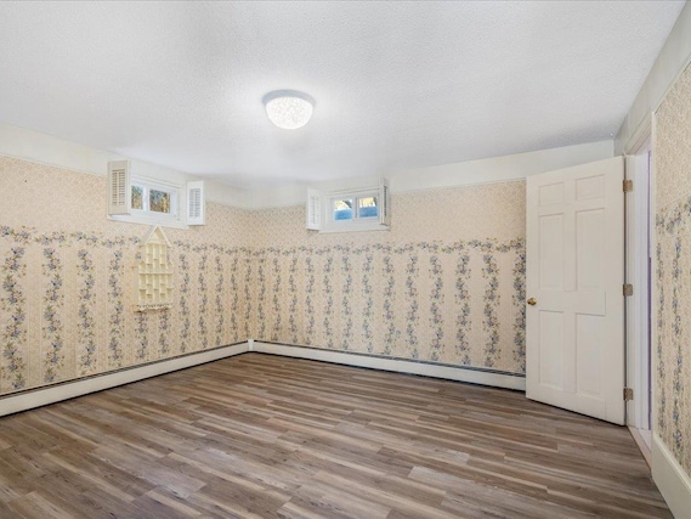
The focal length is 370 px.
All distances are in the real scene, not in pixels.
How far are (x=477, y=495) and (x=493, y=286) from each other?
2475 millimetres

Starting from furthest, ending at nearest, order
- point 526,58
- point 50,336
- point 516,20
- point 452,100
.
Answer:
point 50,336, point 452,100, point 526,58, point 516,20

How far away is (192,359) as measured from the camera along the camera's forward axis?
480 cm

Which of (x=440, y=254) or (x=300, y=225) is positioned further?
(x=300, y=225)

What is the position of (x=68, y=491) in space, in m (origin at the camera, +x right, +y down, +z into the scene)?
(-1.55, 1.30, 1.99)

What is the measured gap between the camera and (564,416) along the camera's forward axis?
322cm

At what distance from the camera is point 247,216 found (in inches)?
228

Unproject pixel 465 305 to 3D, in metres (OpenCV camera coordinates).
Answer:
(1.36, 0.53, 4.26)

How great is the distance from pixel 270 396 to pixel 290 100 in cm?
273

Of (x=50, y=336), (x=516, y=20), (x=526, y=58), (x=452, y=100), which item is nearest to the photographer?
(x=516, y=20)

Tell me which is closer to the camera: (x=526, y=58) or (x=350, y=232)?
(x=526, y=58)

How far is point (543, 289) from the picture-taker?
3.54m

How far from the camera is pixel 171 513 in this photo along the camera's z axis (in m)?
1.82

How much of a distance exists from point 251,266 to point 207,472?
151 inches

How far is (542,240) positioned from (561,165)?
90 cm

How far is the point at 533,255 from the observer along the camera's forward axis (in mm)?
3632

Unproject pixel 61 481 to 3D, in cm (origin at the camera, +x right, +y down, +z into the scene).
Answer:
(-167, 130, 207)

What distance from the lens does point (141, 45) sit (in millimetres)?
2021

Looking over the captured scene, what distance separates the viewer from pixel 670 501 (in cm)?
196

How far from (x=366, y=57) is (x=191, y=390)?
11.5 ft

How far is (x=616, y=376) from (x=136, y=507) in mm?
3494

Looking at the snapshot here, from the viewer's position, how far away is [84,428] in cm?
279

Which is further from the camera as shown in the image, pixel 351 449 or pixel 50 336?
pixel 50 336
